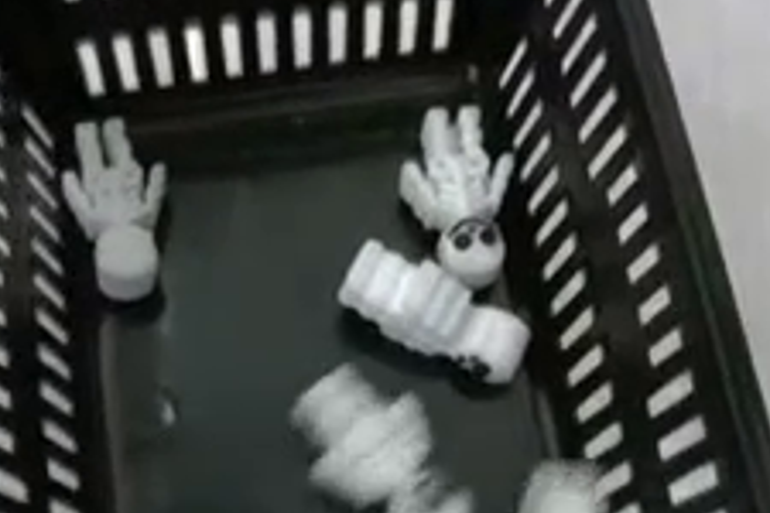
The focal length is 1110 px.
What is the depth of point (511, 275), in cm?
21.1
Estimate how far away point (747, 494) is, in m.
0.147
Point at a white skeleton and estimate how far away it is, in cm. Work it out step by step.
Pixel: (114, 196)
Endpoints: (70, 208), (159, 208)
Size in pixels = 159 − 70 = 89 px
Physical size ≈ 1.7 cm
Distance = focal length × physical size ÷ size in pixels = 1110 × 1.7 ÷ 89 = 21.2 cm
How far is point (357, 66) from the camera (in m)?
0.221
